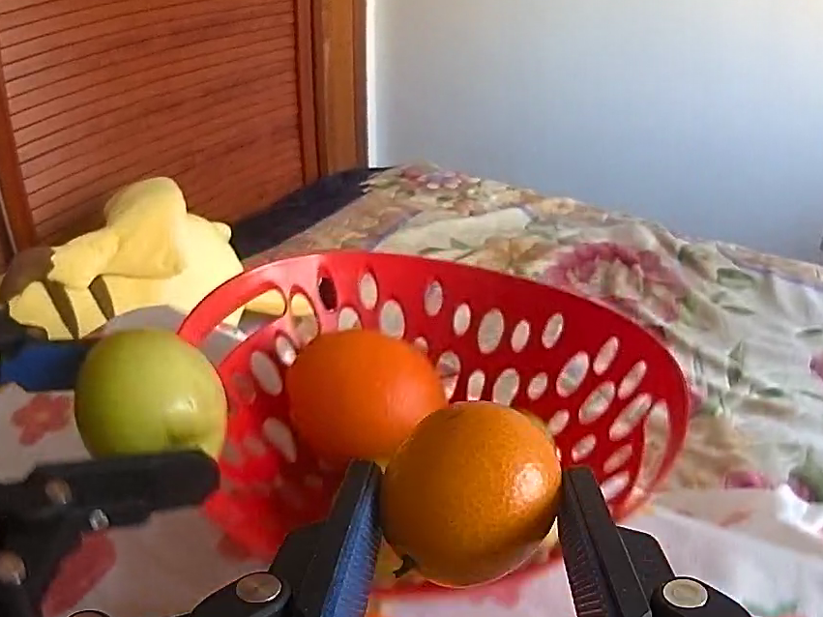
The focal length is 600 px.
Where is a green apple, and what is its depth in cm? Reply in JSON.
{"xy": [148, 396], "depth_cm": 14.6}
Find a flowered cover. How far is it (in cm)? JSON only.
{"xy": [820, 377], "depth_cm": 85.5}
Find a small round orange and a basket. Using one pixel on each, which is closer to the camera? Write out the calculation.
Small round orange: at (358, 391), depth ≈ 28.7 cm
Basket: at (545, 351), depth ≈ 35.3 cm
Comparison: 28.7 < 35.3
Closer: small round orange
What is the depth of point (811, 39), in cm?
145.1
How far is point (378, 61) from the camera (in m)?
2.189
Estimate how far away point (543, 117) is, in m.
2.017
